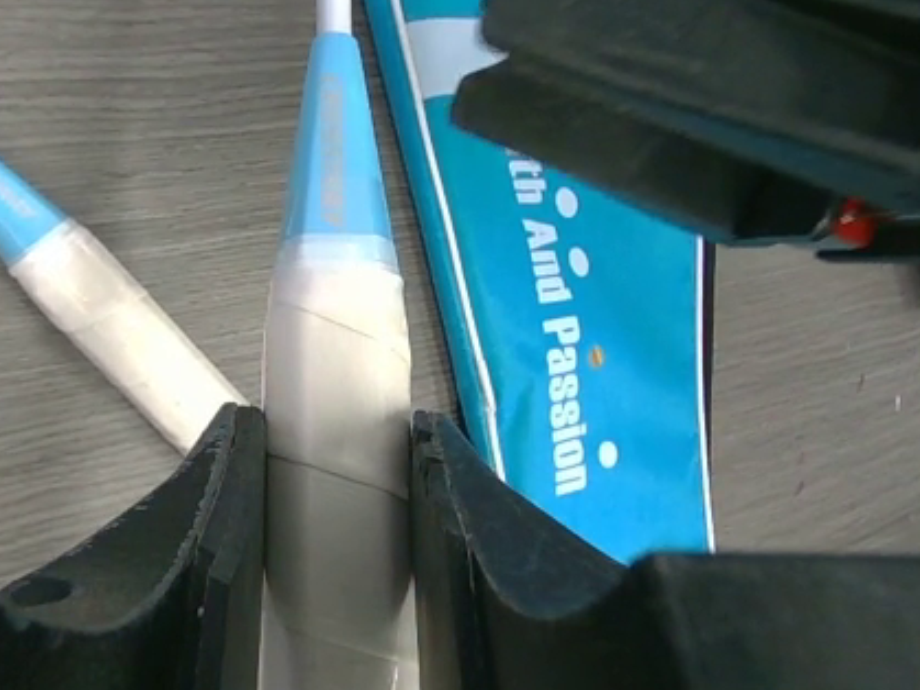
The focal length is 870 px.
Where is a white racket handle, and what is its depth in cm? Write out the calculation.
Location: (71, 275)
Opposite edges: (97, 363), (157, 306)
Size in the image = √((157 − 97)² + (363 − 306)²) = 83 px
True size ≈ 2.4 cm
Distance from the camera = focal length × true size / size in the image = 870 × 2.4 / 83 = 25.2 cm
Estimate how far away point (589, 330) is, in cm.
33.7
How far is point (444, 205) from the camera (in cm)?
31.2
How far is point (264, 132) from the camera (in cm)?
29.9
